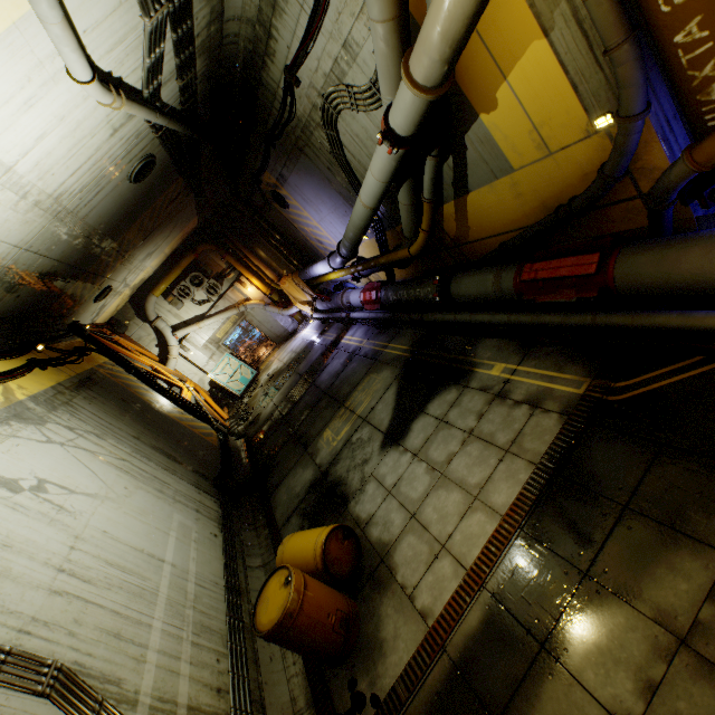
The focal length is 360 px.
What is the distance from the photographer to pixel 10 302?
788 centimetres

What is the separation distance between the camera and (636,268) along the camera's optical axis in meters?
4.34

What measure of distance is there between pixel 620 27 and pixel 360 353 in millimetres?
8462

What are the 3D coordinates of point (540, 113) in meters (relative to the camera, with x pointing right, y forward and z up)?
(2.44, 4.77, 3.26)

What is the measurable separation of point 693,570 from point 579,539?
33.7 inches

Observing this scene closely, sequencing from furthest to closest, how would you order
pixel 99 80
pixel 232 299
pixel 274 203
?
1. pixel 232 299
2. pixel 274 203
3. pixel 99 80

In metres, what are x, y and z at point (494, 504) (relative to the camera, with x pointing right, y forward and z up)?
(1.71, 4.46, -1.83)

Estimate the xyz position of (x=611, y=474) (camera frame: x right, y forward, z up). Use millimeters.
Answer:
(2647, 3723, -1216)

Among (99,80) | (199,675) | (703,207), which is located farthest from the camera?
(99,80)

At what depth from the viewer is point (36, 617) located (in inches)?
139

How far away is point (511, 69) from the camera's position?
4566 mm

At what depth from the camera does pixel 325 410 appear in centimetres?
1005

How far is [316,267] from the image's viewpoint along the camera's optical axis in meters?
12.8

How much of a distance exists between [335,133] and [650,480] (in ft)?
26.6

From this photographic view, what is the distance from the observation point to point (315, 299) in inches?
698

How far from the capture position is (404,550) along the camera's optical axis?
499 centimetres

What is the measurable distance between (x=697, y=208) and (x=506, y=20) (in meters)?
3.33

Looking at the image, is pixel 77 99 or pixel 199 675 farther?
pixel 77 99

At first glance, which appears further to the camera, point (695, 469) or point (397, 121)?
point (397, 121)

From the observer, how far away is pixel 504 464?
15.5ft

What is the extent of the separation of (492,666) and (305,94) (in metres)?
9.67

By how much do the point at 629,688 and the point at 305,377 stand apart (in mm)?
11535
